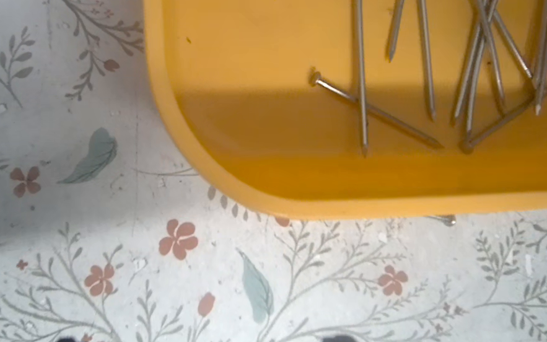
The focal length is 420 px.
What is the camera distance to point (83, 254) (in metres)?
0.167

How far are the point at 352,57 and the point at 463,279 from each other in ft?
0.378

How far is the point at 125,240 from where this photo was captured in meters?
0.173

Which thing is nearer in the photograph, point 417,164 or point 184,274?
point 184,274

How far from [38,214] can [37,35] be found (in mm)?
71

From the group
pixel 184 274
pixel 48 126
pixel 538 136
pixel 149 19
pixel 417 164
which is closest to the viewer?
pixel 149 19

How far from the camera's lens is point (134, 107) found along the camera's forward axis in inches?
6.79

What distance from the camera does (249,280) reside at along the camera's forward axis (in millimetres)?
192

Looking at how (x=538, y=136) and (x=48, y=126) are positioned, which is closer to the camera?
(x=48, y=126)

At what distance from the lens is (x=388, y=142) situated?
211 millimetres

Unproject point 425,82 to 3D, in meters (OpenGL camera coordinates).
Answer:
(0.072, 0.042, -0.217)

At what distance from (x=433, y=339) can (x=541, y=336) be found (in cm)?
6.1

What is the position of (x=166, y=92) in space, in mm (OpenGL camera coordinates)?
(-31, 21, -114)

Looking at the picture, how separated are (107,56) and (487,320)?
0.217 m

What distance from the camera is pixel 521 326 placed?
0.795 feet

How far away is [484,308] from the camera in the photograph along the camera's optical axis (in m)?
0.235

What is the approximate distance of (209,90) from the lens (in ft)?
0.592

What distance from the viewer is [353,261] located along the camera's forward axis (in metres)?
0.210

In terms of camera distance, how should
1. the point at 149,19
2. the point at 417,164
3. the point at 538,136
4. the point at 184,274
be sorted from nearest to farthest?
the point at 149,19 < the point at 184,274 < the point at 417,164 < the point at 538,136

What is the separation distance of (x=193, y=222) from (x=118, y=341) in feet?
0.180

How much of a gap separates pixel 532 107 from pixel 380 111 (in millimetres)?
86

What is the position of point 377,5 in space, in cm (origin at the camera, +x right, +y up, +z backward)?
(4.9, 7.6, -20.8)

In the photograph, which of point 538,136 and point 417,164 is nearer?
point 417,164
